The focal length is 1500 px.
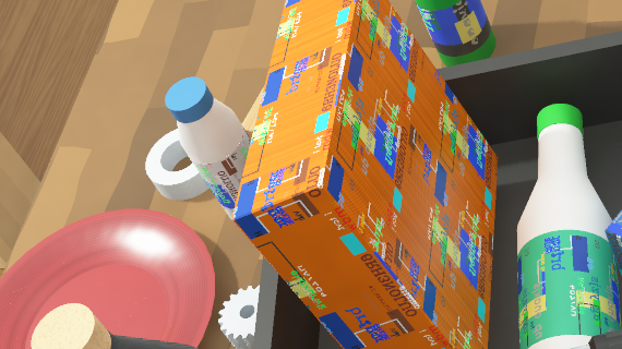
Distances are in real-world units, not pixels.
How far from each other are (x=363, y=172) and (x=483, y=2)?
0.366m

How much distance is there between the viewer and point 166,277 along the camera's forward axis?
1.070 meters

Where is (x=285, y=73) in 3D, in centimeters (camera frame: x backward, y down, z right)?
(-86.9, -5.9, -1.5)

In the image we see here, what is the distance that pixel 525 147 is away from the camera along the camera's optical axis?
1028 millimetres

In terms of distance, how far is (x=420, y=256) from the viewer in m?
0.838

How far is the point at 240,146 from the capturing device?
1.034m

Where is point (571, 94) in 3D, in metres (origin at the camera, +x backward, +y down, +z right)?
(-0.995, -0.053, 0.174)

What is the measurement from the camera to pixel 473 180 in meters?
0.947

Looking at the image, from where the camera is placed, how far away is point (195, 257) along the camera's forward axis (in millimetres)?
1062

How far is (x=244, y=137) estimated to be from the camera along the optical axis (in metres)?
1.039

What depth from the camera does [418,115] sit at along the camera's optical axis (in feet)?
2.974

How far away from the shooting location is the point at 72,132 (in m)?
1.218

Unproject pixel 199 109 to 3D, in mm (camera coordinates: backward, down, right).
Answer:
(-1003, -43, -75)
